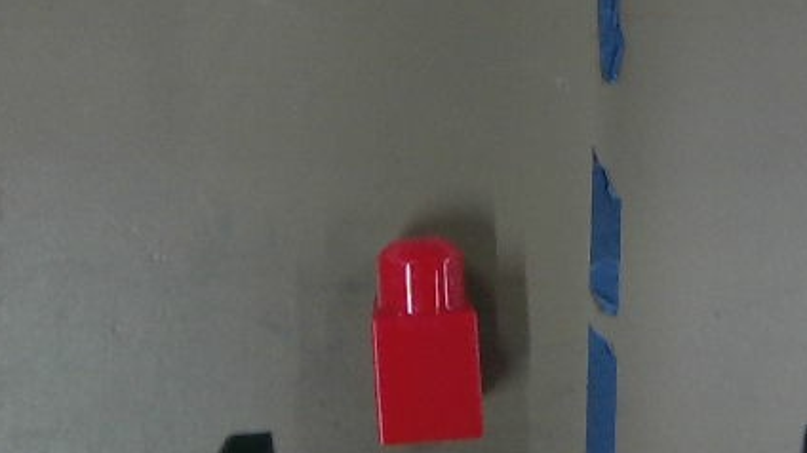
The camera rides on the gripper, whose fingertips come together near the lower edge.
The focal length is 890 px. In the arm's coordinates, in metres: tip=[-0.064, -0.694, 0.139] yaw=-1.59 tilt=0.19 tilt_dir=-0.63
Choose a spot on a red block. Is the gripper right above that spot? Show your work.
Red block: pixel (423, 318)
Spot straight below the gripper: (475, 346)
Error right in the image ≈ -0.015 m
Error up in the image ≈ 0.009 m
Image right, in the arm's axes = (cos(yaw), sin(yaw)) = (cos(-1.59), sin(-1.59)) = (-0.019, -1.000)
Image up, in the arm's axes = (-sin(yaw), cos(yaw)) = (1.000, -0.019)
Move = error right * image right + error up * image up = -0.015 * (-0.019, -1.000) + 0.009 * (1.000, -0.019) = (0.009, 0.015) m
Target = tip + move = (-0.064, -0.694) + (0.009, 0.015) = (-0.055, -0.679) m
Distance to move = sqrt(0.009^2 + 0.015^2) = 0.017 m
Lined up (within 0.02 m)? 0.017 < 0.02, so yes
